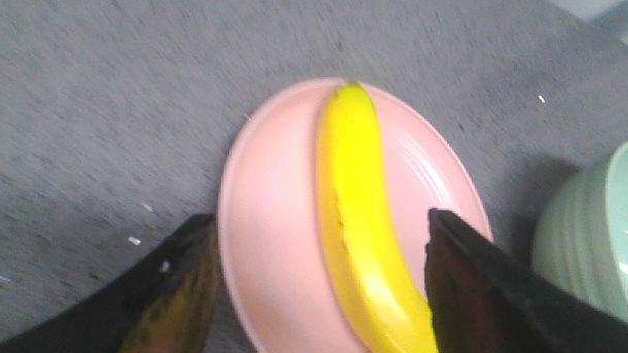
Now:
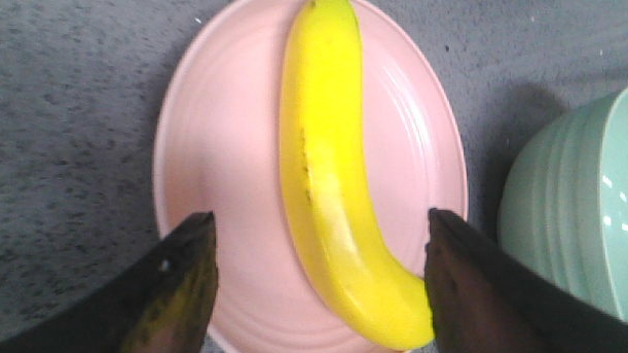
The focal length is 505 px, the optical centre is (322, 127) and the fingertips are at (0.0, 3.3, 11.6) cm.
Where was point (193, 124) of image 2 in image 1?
[248, 195]
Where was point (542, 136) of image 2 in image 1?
[557, 195]
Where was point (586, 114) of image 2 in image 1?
[591, 169]
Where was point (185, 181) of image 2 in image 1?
[244, 241]
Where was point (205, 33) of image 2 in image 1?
[251, 122]
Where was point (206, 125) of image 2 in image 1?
[257, 195]
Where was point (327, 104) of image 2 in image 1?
[354, 169]
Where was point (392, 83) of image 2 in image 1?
[412, 157]
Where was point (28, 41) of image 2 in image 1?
[125, 140]
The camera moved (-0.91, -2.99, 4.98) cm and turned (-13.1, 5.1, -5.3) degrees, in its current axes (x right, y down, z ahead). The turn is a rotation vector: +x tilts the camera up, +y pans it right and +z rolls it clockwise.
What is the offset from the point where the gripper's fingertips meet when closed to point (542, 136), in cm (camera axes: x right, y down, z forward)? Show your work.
Same point in image 1: (557, 195)
Lens distortion: small
Corrected for the turn = (557, 195) rotated by (13.1, -5.1, 5.3) degrees = (501, 97)
Shift in x = 501 - 542 = -41 px
Pixels from centre = 501 - 322 = 179 px
Depth = (focal length * move right - pixels from centre * move ahead) / shift = (505 * (-0.91) - 179 * 4.98) / (-41) = (-459.55 - 891.42) / (-41) = -1350.97 / (-41) = 33.0 cm
Right of the camera = (x - centre x) * depth / focal length = (542 - 322) * 33.0 / 505 = 14.4 cm
Down from the camera = (y - centre y) * depth / focal length = (136 - 127) * 33.0 / 505 = 0.6 cm
From the fingertips = (right, down, depth) - fingertips = (14.4, 0.6, 33.0) - (0.0, 3.3, 11.6) = (14.4, -2.7, 21.4) cm
Between the fingers? no
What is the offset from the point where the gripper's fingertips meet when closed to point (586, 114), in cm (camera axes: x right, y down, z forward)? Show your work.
Same point in image 1: (591, 169)
Lens distortion: small
Corrected for the turn = (591, 169) rotated by (13.1, -5.1, 5.3) degrees = (537, 76)
Shift in x = 537 - 586 = -49 px
Pixels from centre = 537 - 322 = 215 px
Depth = (focal length * move right - pixels from centre * move ahead) / shift = (505 * (-0.91) - 215 * 4.98) / (-49) = (-459.55 - 1070.7) / (-49) = -1530.25 / (-49) = 31.2 cm
Right of the camera ≈ 16.1 cm
Down from the camera ≈ -0.8 cm
From the fingertips = (right, down, depth) - fingertips = (16.1, -0.8, 31.2) - (0.0, 3.3, 11.6) = (16.1, -4.1, 19.6) cm
Between the fingers? no
